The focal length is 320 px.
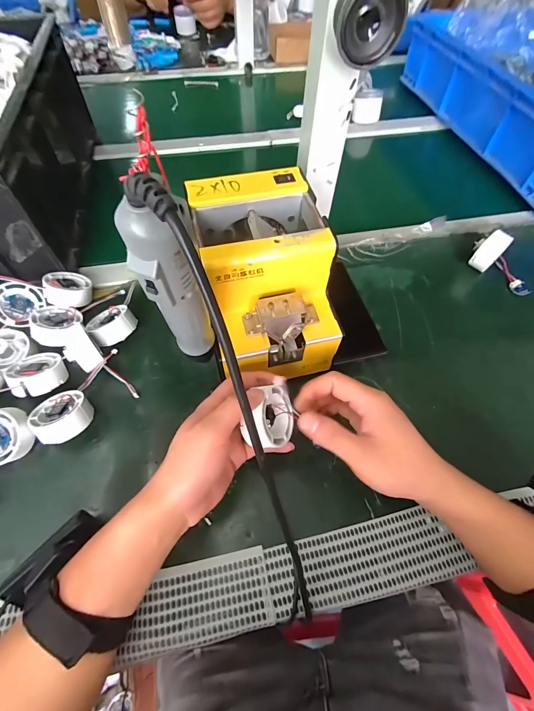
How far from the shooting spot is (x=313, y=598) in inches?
11.00

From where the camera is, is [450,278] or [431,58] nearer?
[450,278]

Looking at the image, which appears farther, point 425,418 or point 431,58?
point 431,58

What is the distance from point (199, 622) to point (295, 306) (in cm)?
28.2

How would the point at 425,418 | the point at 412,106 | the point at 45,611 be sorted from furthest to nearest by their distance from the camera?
1. the point at 412,106
2. the point at 425,418
3. the point at 45,611

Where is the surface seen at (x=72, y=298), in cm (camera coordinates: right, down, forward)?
(-24.8, -7.3, 41.3)

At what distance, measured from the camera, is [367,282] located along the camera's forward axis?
18.09 inches

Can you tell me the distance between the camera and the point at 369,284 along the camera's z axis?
0.459 metres

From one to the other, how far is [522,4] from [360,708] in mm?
1220

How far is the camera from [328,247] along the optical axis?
29.3 centimetres

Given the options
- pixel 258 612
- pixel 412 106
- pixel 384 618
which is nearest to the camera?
pixel 258 612

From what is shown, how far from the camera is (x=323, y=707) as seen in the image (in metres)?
0.356

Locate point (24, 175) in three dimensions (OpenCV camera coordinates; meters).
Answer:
(-0.270, -0.201, 0.362)

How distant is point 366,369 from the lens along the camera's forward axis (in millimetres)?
395

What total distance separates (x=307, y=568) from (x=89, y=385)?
0.293m

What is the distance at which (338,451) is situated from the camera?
253mm

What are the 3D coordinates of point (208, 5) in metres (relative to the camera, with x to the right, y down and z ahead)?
(-0.162, -0.969, 0.897)

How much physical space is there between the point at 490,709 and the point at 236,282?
545 mm

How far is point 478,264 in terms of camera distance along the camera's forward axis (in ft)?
1.507

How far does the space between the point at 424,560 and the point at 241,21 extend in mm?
1089

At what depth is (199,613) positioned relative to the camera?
0.267m

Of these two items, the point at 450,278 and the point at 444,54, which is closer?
the point at 450,278

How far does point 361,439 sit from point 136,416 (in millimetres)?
240
